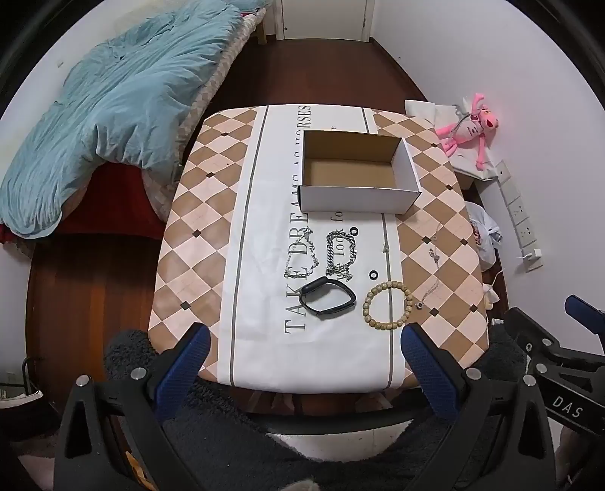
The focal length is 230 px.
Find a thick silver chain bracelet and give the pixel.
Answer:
(340, 253)

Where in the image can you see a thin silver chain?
(303, 253)

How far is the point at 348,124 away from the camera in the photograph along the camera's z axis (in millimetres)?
445

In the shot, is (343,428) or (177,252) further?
(177,252)

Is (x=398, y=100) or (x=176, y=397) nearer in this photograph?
(x=176, y=397)

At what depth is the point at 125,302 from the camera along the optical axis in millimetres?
759

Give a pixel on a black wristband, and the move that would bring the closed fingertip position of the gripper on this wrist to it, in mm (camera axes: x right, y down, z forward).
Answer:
(327, 298), offset (35, 25, 195)

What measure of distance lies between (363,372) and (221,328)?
21.4 cm

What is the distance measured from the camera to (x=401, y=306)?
0.320 m

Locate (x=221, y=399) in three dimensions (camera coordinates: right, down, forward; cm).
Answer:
(-11.8, 20.6, 27.3)

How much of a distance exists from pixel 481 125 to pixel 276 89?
1183 millimetres

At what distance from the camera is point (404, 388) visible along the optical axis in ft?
0.965

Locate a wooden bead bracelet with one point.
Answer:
(388, 306)

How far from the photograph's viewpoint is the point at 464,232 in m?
0.356

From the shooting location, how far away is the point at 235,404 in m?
0.285

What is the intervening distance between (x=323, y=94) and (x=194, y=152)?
43.80 inches

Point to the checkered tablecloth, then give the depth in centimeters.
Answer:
(197,227), 36.4 centimeters

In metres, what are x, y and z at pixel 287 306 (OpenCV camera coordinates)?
(-0.023, 0.070, 0.322)

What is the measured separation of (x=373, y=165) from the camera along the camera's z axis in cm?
40.1

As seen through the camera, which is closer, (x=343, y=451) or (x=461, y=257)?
(x=343, y=451)

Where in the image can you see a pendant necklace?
[419,305]

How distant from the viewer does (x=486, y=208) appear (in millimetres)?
781

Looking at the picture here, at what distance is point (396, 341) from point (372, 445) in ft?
0.586
